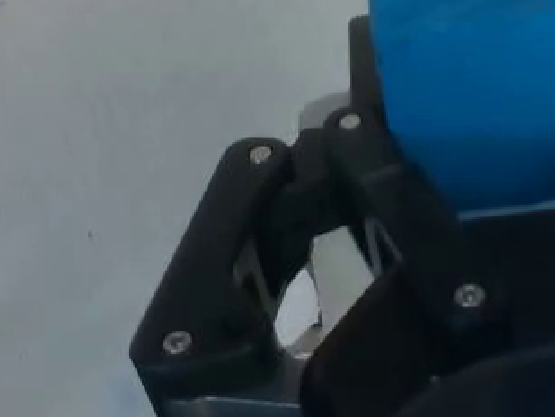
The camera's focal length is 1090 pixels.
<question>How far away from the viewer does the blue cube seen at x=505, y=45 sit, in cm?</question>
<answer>Around 16.2 cm</answer>
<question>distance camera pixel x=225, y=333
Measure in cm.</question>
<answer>Around 15.3 cm</answer>
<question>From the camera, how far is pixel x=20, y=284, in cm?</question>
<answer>Around 56.6 cm</answer>
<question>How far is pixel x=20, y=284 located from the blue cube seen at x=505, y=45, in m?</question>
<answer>Around 0.440 m</answer>
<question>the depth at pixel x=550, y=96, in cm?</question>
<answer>Around 16.6 cm</answer>
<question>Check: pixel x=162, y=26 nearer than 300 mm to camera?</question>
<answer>No</answer>
